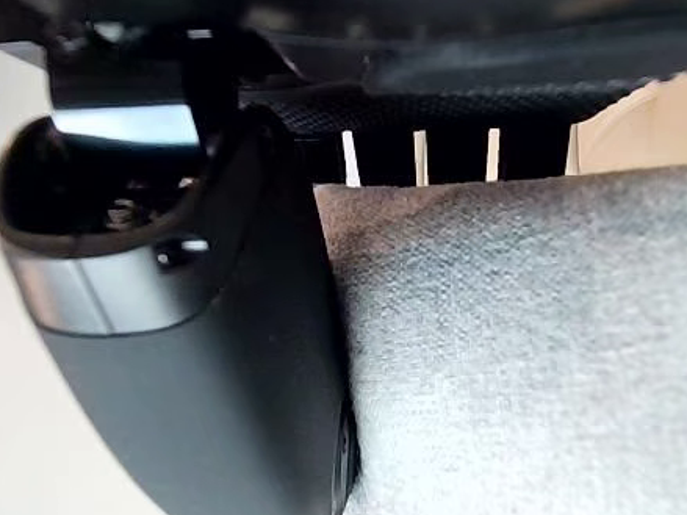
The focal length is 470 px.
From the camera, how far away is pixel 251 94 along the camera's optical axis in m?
0.071

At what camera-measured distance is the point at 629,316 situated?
0.065m

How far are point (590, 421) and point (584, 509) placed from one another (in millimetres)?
13

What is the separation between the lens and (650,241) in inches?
2.54

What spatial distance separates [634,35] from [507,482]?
64mm

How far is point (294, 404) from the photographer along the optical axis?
66mm

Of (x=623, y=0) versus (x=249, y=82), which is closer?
(x=623, y=0)

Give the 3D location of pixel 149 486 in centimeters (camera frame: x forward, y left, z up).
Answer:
(7.1, 2.7, -3.2)

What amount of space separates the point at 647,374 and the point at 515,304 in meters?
0.021

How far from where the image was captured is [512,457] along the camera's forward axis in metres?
0.071

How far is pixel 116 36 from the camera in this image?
51 mm

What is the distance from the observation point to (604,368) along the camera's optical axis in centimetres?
6.6

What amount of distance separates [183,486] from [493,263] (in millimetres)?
55

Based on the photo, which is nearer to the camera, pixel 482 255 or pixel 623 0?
pixel 623 0

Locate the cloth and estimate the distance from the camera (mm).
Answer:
[612,390], 65 mm

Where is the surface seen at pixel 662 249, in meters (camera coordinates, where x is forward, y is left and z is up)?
(0.064, -0.047, 0.001)

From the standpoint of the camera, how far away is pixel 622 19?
1.76 inches
